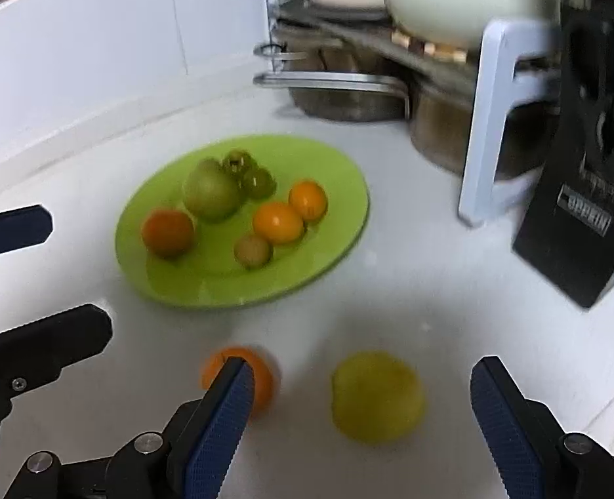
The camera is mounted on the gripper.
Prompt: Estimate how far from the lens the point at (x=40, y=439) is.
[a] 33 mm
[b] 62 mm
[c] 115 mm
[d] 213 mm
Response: d

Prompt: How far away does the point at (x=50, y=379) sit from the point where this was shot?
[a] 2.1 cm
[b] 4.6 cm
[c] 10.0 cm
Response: c

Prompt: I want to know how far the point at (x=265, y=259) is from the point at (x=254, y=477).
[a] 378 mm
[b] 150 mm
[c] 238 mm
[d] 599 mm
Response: b

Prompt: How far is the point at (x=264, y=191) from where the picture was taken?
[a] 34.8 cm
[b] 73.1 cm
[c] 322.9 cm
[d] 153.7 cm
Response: a

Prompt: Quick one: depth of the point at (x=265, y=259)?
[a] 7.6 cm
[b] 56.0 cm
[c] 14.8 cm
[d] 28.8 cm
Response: d

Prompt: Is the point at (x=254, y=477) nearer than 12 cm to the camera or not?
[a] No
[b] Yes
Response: a

